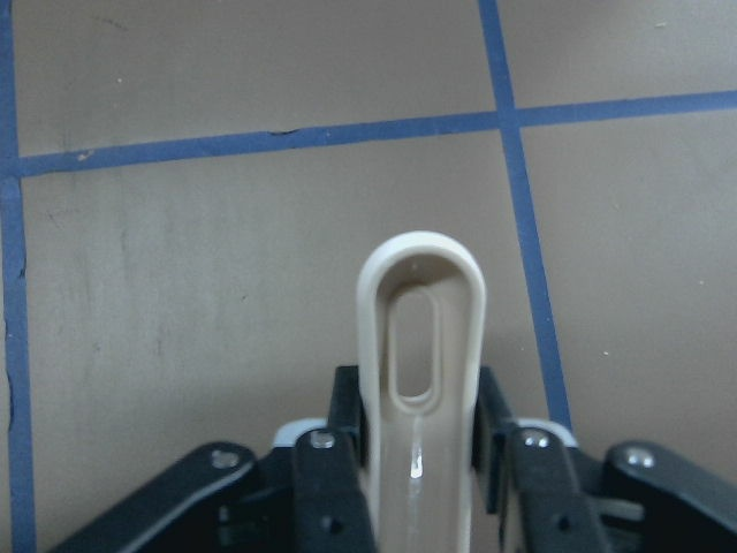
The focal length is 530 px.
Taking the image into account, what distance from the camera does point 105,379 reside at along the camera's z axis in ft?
0.757

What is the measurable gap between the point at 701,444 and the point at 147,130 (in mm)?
292

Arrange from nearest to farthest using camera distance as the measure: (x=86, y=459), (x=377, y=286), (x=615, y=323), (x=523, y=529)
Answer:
(x=523, y=529), (x=377, y=286), (x=86, y=459), (x=615, y=323)

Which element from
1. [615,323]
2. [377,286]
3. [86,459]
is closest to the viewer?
[377,286]

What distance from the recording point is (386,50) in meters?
0.265

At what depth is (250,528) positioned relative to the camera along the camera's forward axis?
101 mm

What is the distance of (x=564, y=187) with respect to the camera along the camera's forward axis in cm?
25.7

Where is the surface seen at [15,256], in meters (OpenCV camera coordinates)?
(-0.161, -0.008, 0.238)

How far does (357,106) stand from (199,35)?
8.6cm

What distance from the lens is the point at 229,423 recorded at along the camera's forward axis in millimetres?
230

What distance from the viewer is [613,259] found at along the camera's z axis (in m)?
0.252

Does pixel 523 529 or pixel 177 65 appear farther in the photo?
pixel 177 65

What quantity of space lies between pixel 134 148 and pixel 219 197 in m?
0.047

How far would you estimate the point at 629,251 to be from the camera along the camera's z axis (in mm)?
253

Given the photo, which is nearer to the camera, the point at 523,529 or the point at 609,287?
the point at 523,529

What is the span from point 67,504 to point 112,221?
4.81 inches

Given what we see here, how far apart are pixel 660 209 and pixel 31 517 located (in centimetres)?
31.3

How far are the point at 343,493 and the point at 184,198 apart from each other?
192 mm

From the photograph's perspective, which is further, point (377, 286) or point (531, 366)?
point (531, 366)

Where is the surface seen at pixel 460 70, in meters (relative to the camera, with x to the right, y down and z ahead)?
(0.043, -0.101, 0.265)

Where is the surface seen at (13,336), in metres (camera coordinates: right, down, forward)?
(-0.157, 0.027, 0.232)

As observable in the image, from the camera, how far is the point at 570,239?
25.2cm

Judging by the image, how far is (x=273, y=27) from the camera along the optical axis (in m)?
0.264
